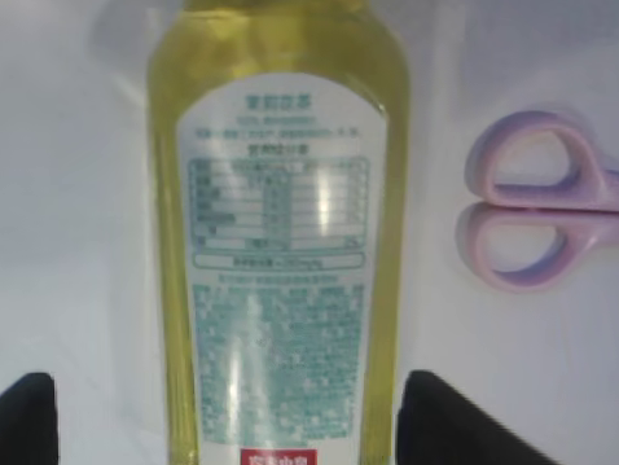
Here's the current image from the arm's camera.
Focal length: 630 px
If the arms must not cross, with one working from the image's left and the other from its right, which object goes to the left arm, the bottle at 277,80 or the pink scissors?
The bottle.

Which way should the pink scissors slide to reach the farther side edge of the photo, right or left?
Left.

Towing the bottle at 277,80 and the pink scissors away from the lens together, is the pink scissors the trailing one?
No.

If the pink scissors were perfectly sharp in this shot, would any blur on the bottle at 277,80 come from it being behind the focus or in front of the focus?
In front of the focus.

